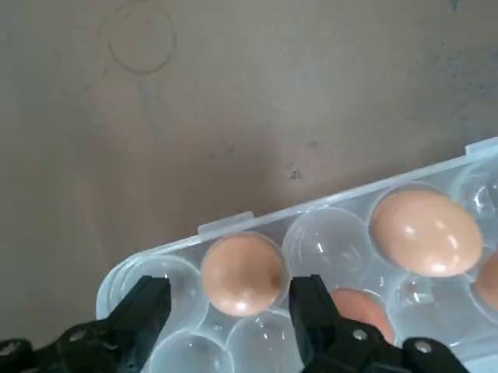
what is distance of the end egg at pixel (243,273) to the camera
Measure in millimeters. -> That's 146 mm.
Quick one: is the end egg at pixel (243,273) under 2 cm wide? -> No.
